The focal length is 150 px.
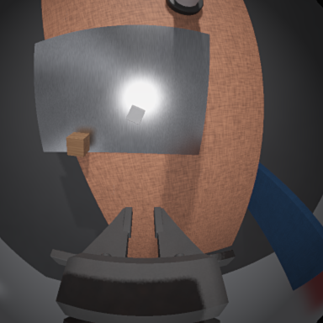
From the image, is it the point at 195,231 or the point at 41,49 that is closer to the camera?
the point at 41,49

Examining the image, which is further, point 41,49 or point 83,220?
point 83,220

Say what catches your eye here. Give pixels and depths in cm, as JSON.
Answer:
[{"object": "block", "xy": [78, 144], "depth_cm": 29.7}, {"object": "cube", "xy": [135, 114], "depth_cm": 29.9}]

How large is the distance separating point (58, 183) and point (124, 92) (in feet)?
4.716

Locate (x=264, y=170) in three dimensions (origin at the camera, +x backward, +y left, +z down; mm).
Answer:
(-1128, -941, 85)

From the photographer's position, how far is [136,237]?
54.0 centimetres

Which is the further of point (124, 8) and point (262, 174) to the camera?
point (262, 174)

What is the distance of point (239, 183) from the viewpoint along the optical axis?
0.466m

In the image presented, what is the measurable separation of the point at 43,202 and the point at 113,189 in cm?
167.6

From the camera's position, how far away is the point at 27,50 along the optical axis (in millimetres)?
635

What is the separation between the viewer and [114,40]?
242 millimetres

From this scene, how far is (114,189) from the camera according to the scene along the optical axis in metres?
0.419

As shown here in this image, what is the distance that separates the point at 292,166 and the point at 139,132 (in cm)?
231.3

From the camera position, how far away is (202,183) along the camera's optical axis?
0.443 metres

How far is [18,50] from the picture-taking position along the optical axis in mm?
597

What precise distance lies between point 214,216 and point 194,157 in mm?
281

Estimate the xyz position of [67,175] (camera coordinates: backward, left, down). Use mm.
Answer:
(-1244, 914, 139)

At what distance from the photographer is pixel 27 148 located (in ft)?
3.451
